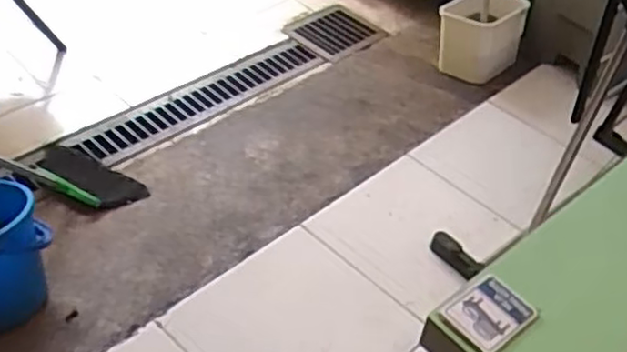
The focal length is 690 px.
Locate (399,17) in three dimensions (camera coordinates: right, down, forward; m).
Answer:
(0.289, -0.533, 2.308)

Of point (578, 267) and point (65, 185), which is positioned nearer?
point (578, 267)

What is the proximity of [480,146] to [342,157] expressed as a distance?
37.4cm

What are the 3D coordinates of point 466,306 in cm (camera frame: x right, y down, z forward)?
(12.5, 10.6, 55.7)

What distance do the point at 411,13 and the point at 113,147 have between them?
107.4 cm

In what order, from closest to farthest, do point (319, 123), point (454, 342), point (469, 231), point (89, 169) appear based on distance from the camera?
point (454, 342), point (469, 231), point (89, 169), point (319, 123)

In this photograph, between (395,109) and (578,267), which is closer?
(578,267)

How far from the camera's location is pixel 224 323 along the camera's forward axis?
135.7 cm

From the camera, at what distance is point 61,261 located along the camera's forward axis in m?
1.55

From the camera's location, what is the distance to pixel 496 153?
180.4cm

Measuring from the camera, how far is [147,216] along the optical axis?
160.3cm

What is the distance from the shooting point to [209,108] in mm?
2000

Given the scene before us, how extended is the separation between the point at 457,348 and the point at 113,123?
1530mm

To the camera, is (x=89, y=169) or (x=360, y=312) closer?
(x=360, y=312)

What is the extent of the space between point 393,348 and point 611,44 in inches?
27.41

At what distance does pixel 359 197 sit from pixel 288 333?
40.6cm

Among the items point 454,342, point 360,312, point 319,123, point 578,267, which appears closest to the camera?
point 454,342

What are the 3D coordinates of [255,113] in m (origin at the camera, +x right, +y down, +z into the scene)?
(-0.163, -0.180, 1.989)

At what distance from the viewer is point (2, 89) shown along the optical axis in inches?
82.17

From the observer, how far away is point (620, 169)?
0.90 m

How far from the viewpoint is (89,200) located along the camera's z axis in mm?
1667

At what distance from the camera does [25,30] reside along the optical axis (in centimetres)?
212.2

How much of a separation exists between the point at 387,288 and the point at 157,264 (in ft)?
1.59
